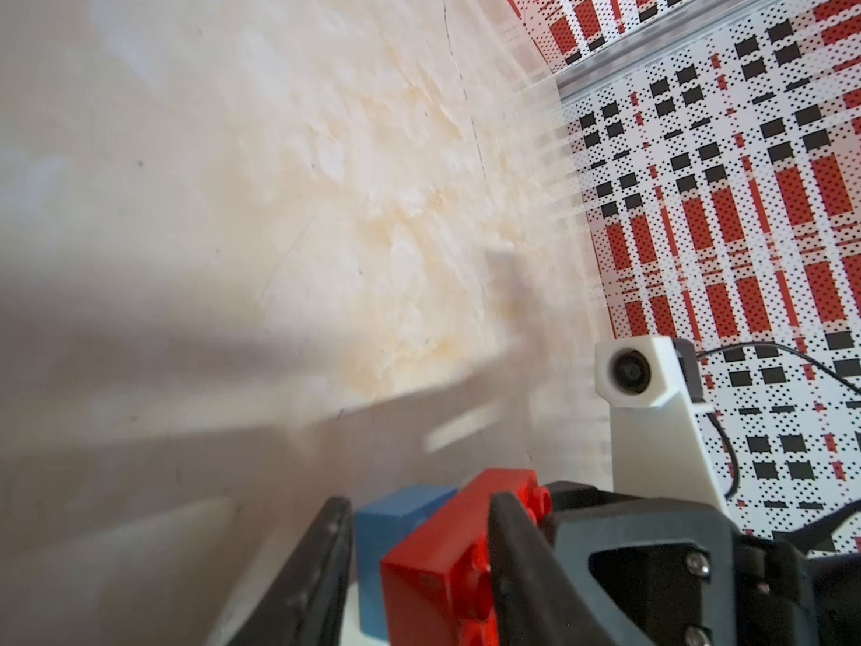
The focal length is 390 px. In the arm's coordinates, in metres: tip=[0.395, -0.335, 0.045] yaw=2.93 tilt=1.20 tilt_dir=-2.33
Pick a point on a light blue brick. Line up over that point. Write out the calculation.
Light blue brick: at (397, 513)
Where the gripper would land: (323, 511)
Offset right in the image: about 0.018 m
Offset up in the image: about 0.000 m
Image right, in the arm's axes = (cos(yaw), sin(yaw)) = (cos(2.93), sin(2.93)) = (-0.978, 0.210)
Image up, in the arm's axes = (-sin(yaw), cos(yaw)) = (-0.210, -0.978)
Move = offset right * image right + offset up * image up = 0.018 * (-0.978, 0.210) + 0.000 * (-0.210, -0.978) = (-0.018, 0.004) m
Goal = tip + move = (0.395, -0.335) + (-0.018, 0.004) = (0.377, -0.331) m
Distance to move = sqrt((-0.018)^2 + 0.004^2) = 0.018 m
Lined up already (within 0.02 m)? 0.018 < 0.02, so yes
